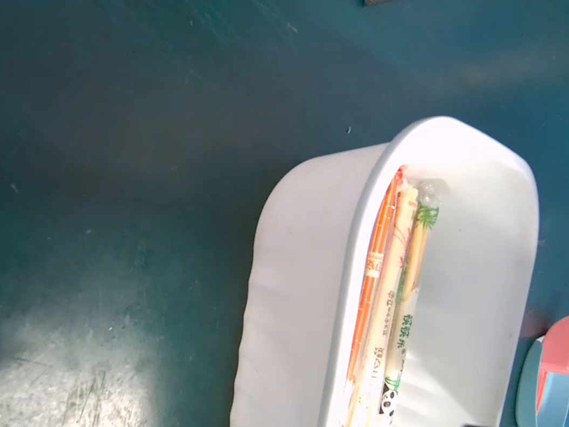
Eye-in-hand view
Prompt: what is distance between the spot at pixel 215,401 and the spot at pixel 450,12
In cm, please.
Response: Approximately 25.3 centimeters.

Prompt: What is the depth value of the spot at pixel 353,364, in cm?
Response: Approximately 19.4 centimeters.

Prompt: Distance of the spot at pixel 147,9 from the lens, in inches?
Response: Approximately 4.8 inches.

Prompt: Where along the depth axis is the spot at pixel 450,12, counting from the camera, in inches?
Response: Approximately 10.0 inches.

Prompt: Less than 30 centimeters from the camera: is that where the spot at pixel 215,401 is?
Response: Yes.

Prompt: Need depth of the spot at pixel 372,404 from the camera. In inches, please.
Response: Approximately 8.5 inches.

